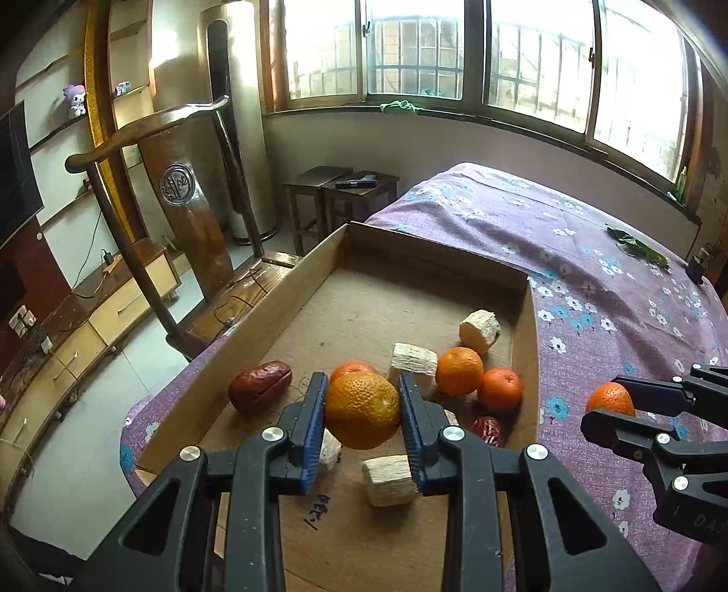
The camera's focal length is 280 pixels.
Guess how far the surface at (225, 478) is from the lens. [centimeters] A rough figure will do. Spell it out.
=> Six centimetres.
Guess how far the surface at (194, 393) is from the lens. [centimeters] A rough figure will do. Spell it out.
=> Fifteen centimetres.
Guess how far the surface at (476, 393) is from the lens. [centimeters] A rough figure will do. Spell it out.
=> Nineteen centimetres.
